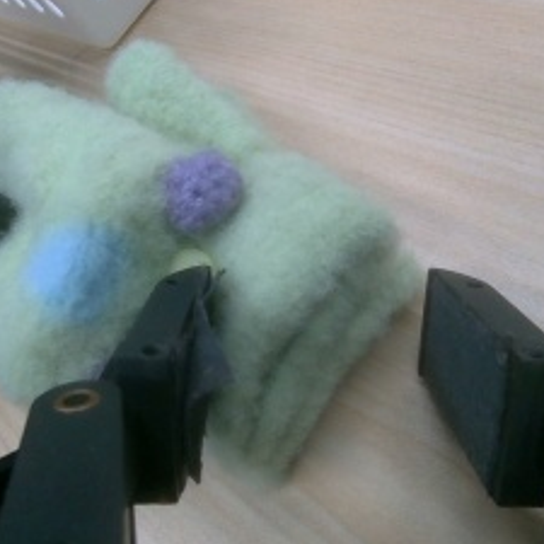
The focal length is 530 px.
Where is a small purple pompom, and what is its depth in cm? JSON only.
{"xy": [201, 175], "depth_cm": 9.2}
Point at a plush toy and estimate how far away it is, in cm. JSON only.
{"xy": [148, 182], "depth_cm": 9.2}
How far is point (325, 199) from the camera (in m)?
0.090
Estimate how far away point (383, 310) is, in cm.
9.5
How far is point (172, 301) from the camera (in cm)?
7.9
